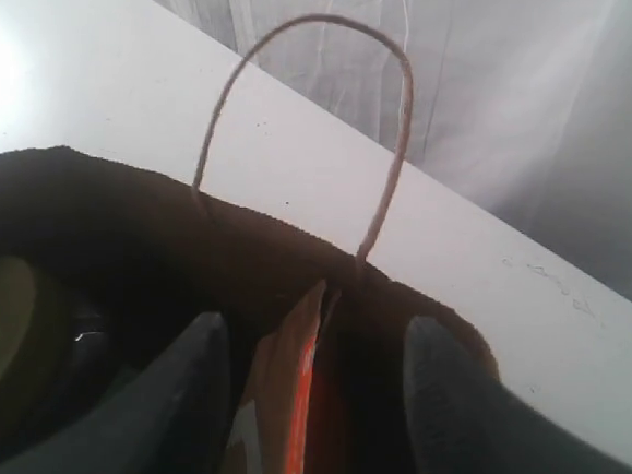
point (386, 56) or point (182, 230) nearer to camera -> Point (182, 230).
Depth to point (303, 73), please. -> 0.812 meters.
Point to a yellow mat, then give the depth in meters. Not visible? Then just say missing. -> missing
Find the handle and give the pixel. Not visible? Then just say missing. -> (406, 106)
